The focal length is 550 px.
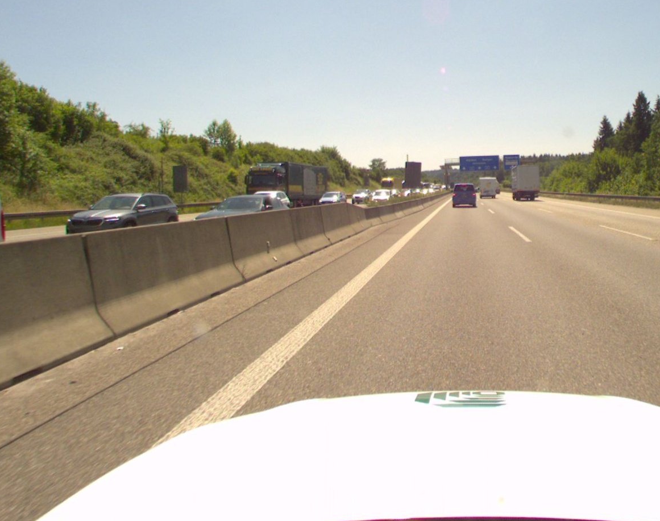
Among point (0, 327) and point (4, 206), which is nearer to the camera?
point (0, 327)

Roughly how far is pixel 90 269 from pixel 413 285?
14.6 feet

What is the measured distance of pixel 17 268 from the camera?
571cm

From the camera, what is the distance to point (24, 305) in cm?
575

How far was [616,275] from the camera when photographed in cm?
878

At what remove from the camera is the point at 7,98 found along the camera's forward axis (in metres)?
38.6

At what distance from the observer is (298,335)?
6227 mm

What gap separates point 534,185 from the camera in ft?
187

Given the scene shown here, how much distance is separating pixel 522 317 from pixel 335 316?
2.25 m

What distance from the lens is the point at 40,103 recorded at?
44794 millimetres

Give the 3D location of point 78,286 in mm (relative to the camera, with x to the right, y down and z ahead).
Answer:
(-2440, 205, 6422)

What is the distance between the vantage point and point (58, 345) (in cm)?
602

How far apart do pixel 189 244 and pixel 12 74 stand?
43.0m

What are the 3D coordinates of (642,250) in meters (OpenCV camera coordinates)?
(7.31, -0.14, 11.78)

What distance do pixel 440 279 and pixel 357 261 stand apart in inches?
123

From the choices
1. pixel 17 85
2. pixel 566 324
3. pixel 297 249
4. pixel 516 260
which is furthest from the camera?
pixel 17 85

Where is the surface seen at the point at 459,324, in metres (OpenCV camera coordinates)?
(1.49, 0.71, 6.16)

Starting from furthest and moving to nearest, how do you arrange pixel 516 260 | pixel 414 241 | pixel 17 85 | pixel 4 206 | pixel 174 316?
pixel 17 85
pixel 414 241
pixel 516 260
pixel 4 206
pixel 174 316

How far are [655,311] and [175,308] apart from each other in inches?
238

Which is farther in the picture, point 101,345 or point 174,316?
point 174,316

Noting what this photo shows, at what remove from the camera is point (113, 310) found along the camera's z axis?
688 centimetres

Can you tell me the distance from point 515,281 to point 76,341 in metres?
5.94

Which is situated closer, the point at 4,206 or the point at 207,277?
the point at 207,277
